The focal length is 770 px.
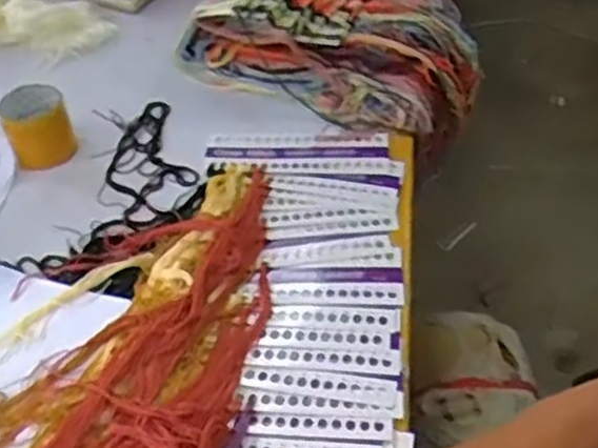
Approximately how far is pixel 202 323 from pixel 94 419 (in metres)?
0.15

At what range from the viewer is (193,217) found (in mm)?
939

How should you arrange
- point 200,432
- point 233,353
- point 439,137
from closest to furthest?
1. point 200,432
2. point 233,353
3. point 439,137

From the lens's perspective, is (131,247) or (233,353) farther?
(131,247)

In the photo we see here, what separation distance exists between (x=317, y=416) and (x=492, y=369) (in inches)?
14.49

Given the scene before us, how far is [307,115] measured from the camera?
3.572 ft

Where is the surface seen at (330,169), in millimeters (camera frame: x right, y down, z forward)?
(40, -71, 1001)

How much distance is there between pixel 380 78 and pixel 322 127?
12.0cm

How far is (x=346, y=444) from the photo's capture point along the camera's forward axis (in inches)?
28.48

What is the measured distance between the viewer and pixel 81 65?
3.970 ft

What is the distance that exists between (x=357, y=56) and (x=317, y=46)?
6.0 centimetres

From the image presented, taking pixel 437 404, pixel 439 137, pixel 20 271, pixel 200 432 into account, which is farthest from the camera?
pixel 439 137

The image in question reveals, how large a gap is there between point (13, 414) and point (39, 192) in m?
0.35

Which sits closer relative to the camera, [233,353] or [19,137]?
[233,353]

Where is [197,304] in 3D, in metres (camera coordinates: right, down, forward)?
(-0.110, 0.087, 0.828)

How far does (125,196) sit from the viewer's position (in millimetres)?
998

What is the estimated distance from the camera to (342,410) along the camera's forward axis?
0.75m

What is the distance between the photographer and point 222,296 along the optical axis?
850 mm

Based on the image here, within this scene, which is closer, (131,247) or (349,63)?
(131,247)

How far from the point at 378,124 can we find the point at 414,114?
51 mm

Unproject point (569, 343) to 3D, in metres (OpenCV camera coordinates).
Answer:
(0.563, 0.249, 1.604)

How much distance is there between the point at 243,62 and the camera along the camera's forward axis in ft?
3.79

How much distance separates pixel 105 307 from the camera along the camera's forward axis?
83.2 centimetres
